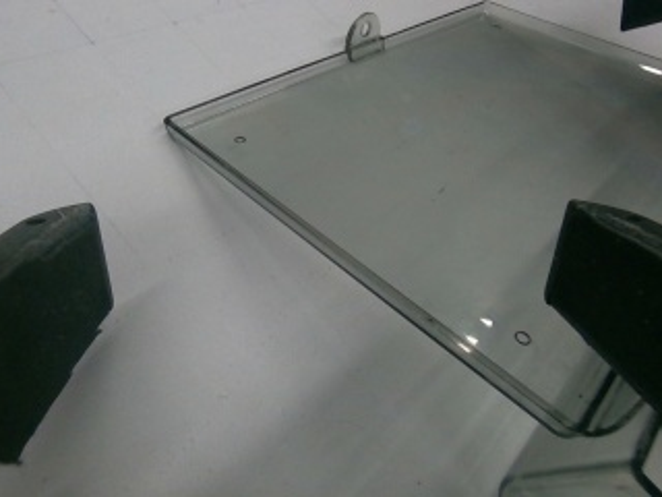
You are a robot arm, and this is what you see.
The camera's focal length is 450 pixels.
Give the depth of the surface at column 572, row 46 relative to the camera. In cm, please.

24.9 cm

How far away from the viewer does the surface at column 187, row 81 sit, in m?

0.142 m

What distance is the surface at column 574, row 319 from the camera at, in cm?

7.9 cm

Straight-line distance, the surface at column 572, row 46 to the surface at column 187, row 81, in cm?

21.4 cm

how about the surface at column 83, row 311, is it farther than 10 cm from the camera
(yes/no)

No

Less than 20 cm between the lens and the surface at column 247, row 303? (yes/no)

Yes

